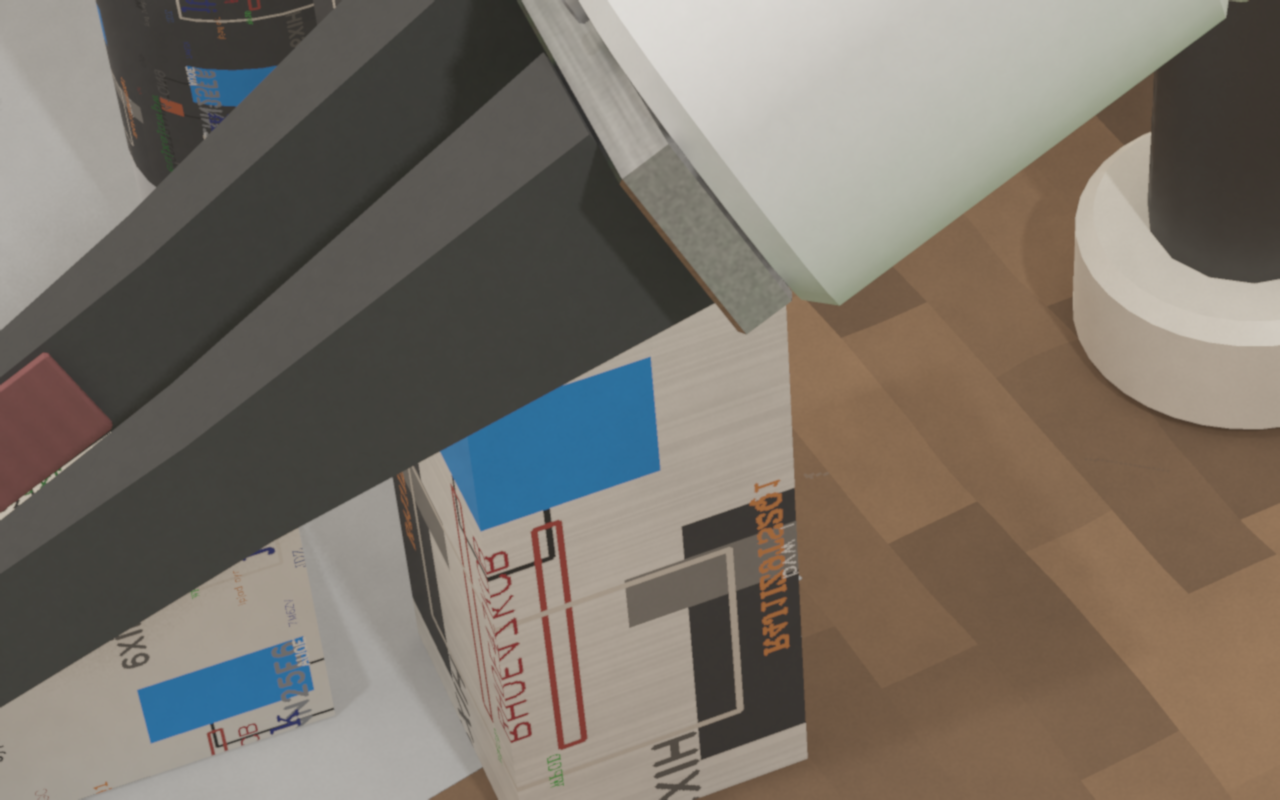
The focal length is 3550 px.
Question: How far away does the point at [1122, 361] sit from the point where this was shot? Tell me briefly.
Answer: About 825 millimetres.

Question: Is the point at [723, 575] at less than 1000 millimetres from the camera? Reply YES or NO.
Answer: YES.

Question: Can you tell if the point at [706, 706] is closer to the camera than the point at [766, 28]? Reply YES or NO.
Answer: NO.

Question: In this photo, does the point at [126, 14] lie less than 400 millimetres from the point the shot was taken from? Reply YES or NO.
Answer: NO.

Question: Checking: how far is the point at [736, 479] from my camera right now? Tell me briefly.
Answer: It's 696 millimetres away.

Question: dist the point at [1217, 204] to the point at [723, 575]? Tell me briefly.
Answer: I get 160 millimetres.

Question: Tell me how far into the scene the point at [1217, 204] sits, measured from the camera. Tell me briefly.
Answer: Approximately 796 millimetres.

